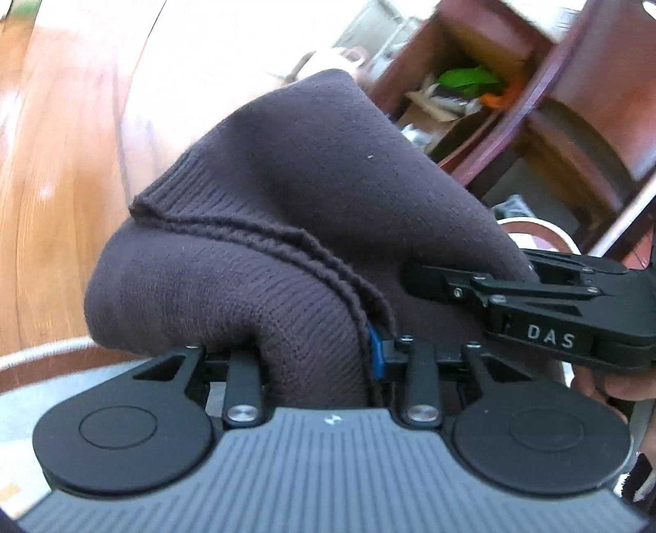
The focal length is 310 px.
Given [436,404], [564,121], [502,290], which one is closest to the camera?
[436,404]

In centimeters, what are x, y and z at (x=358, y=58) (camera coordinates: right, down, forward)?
(11.7, -79.8, 103.5)

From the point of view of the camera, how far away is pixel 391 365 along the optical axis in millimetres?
100

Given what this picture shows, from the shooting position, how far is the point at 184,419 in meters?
0.058

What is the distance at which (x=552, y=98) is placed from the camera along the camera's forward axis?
47.7 centimetres

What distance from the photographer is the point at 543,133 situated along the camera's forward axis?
50.5 cm

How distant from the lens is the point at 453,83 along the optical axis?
87.1 centimetres

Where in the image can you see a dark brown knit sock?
(286,184)

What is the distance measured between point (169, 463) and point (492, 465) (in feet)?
0.206

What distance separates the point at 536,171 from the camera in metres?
0.813

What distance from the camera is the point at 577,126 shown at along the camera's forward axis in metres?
0.442

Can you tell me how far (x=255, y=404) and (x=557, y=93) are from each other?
775 mm

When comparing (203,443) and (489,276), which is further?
(489,276)

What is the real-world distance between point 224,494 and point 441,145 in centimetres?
102.8

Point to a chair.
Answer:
(581, 122)

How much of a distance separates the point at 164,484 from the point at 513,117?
2.463 feet

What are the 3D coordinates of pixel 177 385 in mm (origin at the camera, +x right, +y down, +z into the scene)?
(-42, 35, 72)

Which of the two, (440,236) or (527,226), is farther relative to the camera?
(527,226)

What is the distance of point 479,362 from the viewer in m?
0.081
